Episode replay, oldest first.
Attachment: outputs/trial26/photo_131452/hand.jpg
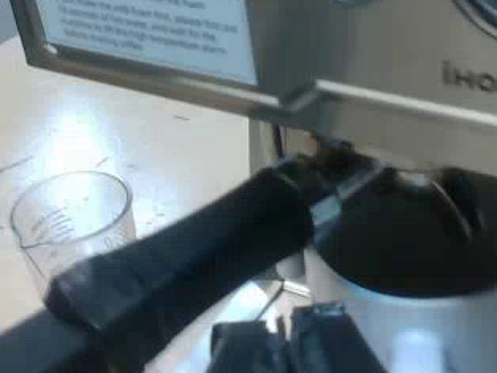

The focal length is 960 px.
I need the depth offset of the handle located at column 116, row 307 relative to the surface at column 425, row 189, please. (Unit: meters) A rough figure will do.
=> -0.07 m
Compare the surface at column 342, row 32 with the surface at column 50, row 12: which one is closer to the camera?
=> the surface at column 342, row 32
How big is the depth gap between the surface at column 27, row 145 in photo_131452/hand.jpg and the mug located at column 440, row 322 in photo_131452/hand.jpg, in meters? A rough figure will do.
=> 0.38 m
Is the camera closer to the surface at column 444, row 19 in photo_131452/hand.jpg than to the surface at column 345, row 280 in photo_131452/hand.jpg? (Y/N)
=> Y
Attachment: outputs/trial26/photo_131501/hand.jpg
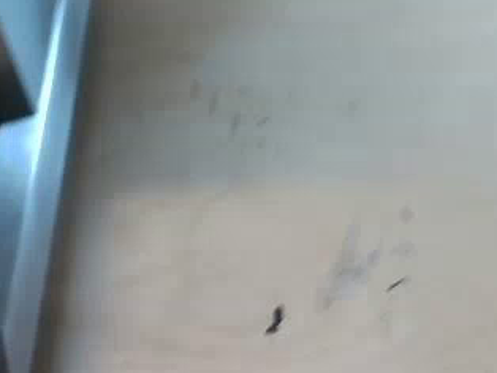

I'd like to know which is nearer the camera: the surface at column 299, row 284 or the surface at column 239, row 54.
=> the surface at column 299, row 284
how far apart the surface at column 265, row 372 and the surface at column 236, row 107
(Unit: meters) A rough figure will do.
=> 0.15 m
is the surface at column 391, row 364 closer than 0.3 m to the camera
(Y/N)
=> N
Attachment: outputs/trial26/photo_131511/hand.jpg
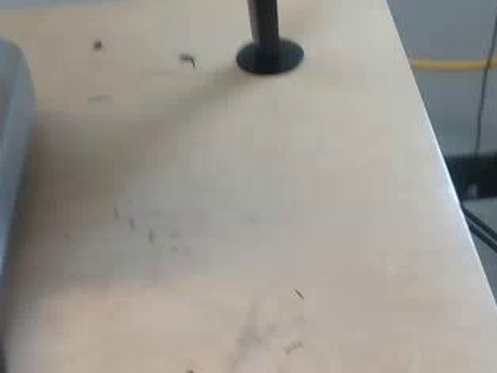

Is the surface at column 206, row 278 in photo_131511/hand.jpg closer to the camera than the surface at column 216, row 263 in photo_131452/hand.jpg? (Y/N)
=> N
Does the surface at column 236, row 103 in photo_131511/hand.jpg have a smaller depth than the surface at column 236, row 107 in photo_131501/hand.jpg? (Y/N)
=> N
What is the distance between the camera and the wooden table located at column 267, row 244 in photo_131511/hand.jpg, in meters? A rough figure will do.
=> 0.56 m
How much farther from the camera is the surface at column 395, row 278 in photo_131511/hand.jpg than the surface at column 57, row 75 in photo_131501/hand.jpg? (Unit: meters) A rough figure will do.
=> 0.08 m
